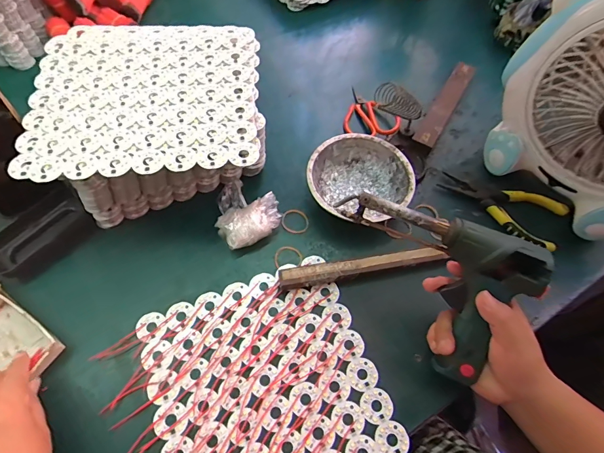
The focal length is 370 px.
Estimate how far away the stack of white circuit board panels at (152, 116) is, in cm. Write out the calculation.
Edges: (14, 144), (265, 144)
Actual size ≈ 31.0 cm
Size in pixels = 265 − 14 = 251 px
Depth = focal length × actual size ÷ size in pixels = 370 × 31.0 ÷ 251 = 45.7 cm
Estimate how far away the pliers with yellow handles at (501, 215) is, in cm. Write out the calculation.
Edges: (435, 170), (555, 250)
Actual size ≈ 18.6 cm
Size in pixels = √((555 − 435)² + (250 − 170)²) = 144 px
Depth = focal length × actual size ÷ size in pixels = 370 × 18.6 ÷ 144 = 47.8 cm
